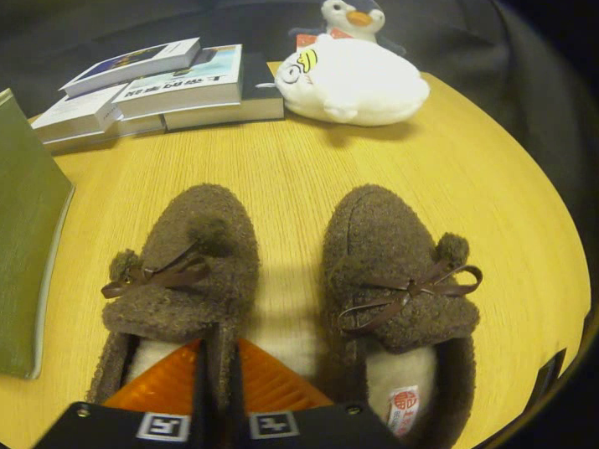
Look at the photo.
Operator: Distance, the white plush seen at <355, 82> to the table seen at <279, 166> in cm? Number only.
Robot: 14
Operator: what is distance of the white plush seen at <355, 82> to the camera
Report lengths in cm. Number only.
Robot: 26
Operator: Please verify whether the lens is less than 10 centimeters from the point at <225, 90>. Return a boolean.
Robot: false
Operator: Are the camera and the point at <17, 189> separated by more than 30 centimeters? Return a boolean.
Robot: false
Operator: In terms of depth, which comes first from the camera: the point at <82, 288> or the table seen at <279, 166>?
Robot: point at <82, 288>
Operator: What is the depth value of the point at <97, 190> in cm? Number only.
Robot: 26
